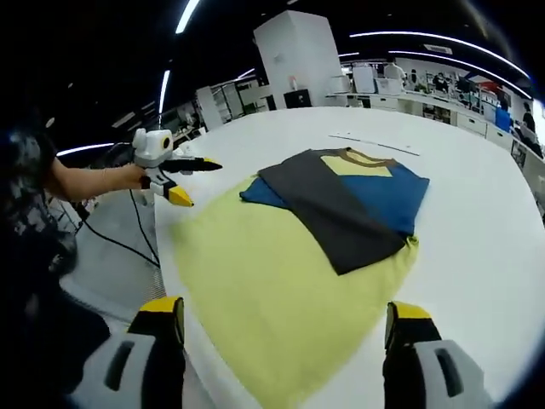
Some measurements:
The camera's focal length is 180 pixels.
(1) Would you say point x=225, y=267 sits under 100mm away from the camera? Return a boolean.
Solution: False
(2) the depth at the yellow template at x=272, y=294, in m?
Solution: 0.180m
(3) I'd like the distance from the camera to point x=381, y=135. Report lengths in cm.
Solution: 46.2cm
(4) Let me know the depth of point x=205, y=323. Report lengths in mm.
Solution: 166mm
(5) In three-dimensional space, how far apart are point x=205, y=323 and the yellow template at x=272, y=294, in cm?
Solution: 8.7cm
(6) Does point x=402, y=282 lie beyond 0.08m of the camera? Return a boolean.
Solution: True
